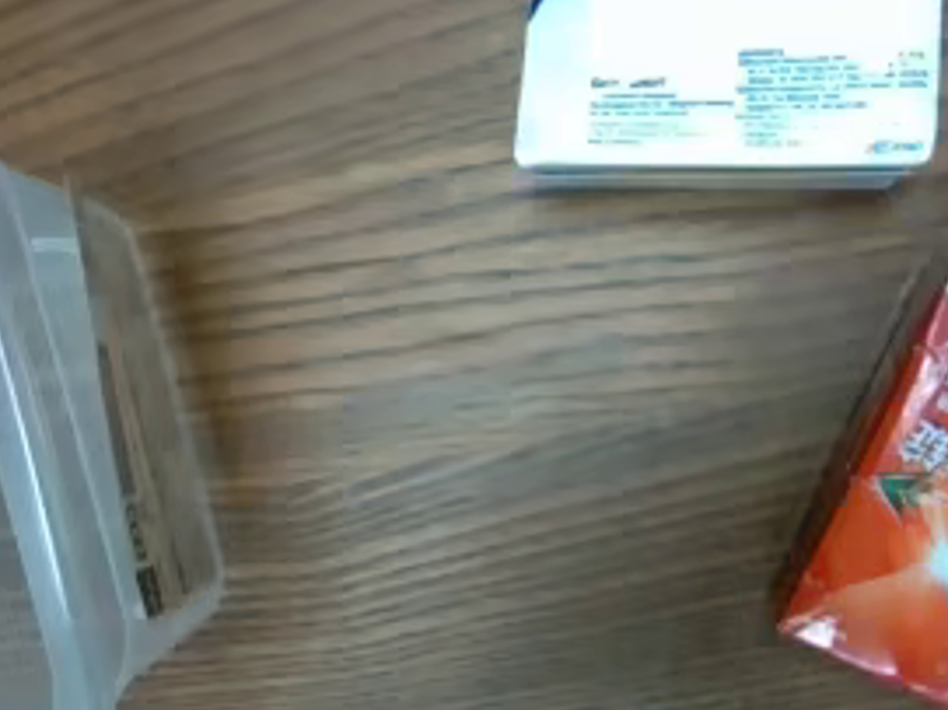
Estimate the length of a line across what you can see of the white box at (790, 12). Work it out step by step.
True size ~ 7.6 cm
Edges: (533, 12), (939, 12)
Size in the image = 939 - 533 = 406 px
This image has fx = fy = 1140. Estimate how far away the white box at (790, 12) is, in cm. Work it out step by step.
Depth = focal length * true size / size in the image = 1140 * 7.6 / 406 = 21.3 cm
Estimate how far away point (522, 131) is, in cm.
22.9
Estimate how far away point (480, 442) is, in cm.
27.4
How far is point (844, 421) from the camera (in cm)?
25.7
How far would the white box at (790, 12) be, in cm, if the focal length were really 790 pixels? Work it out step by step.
Depth = focal length * true size / size in the image = 790 * 7.6 / 406 = 14.8 cm
